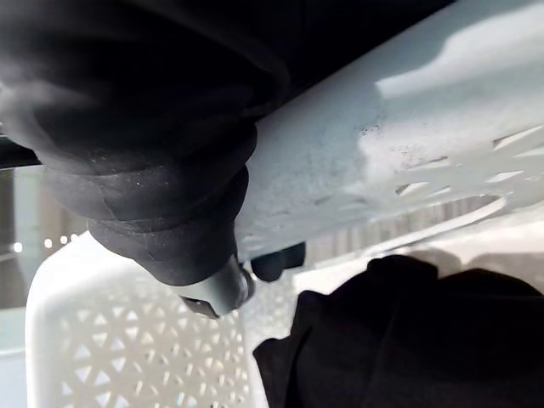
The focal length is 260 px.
- Let me check the distance from the surface at x=376, y=54 to the surface at x=337, y=218.
- 2.2 in.
- Let me check the distance from the surface at x=48, y=307 to the surface at x=147, y=238.
- 4.8 in.
- Let me check the distance from the surface at x=338, y=195 to the surface at x=302, y=168.
- 0.6 in.
